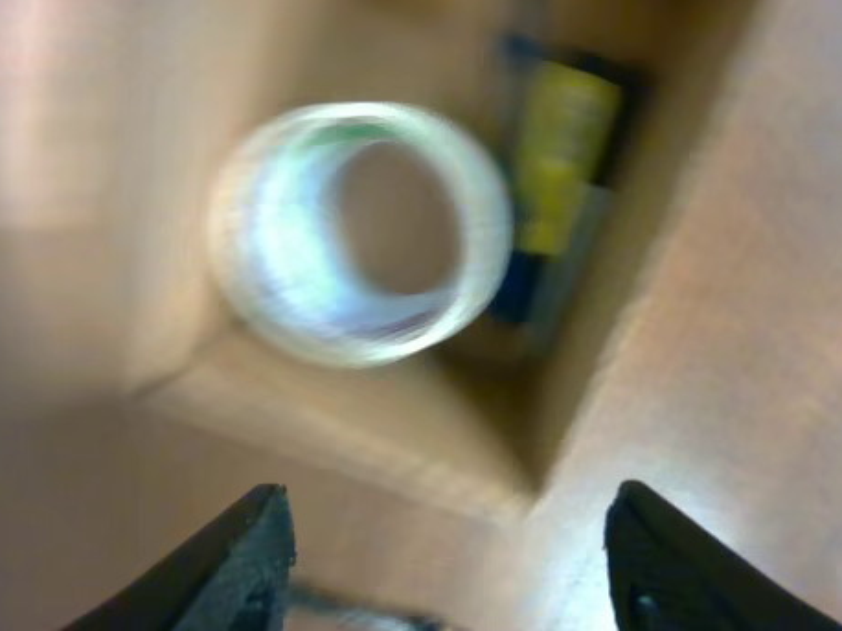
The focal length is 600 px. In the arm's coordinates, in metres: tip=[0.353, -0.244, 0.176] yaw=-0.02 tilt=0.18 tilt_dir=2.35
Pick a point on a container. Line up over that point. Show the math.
Container: at (335, 431)
Where the gripper would land: (506, 251)
Offset right in the image: about -0.050 m
Offset up in the image: about -0.043 m
Image right, in the arm's axes = (cos(yaw), sin(yaw)) = (cos(-0.02), sin(-0.02)) = (1.000, -0.020)
Image up, in the arm's axes = (-sin(yaw), cos(yaw)) = (0.020, 1.000)
Move = offset right * image right + offset up * image up = -0.050 * (1.000, -0.020) + (-0.043) * (0.020, 1.000) = (-0.051, -0.042) m
New position = tip + move = (0.353, -0.244) + (-0.051, -0.042) = (0.302, -0.286) m
Distance to move = sqrt((-0.051)^2 + (-0.042)^2) = 0.066 m
Lined up already (within 0.02 m)? 0.066 >= 0.02, so no
